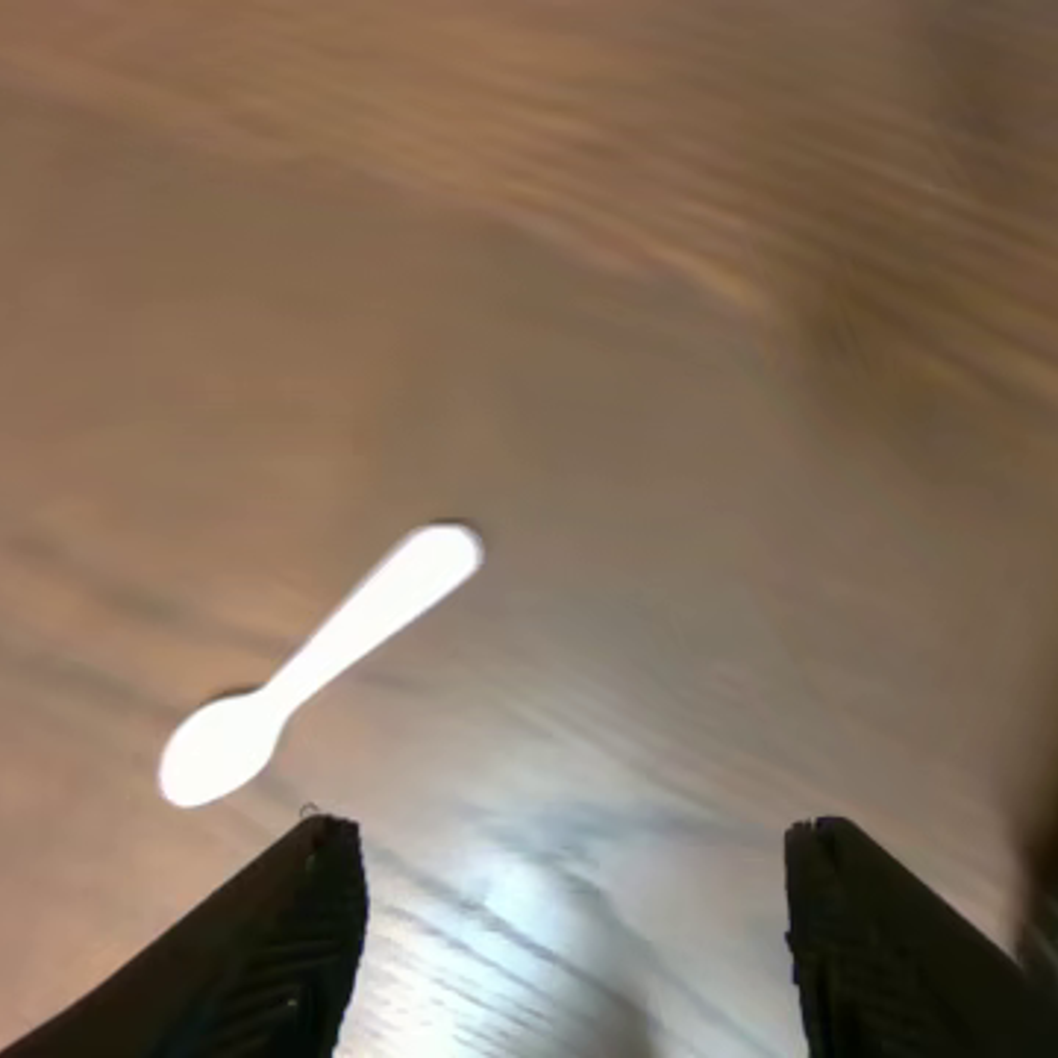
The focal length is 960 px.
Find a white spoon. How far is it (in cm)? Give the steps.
Position in the image: (221, 745)
Opposite edges: (163, 795), (475, 536)
Span in pixels = √((475 - 163)² + (795 - 536)²) = 405 px
Physical span ≈ 17.0 cm
Distance from the camera = focal length · physical span / span in pixels = 960 · 17.0 / 405 = 40.3 cm
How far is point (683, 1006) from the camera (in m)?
0.357
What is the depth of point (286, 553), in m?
0.391
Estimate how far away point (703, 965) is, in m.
0.357
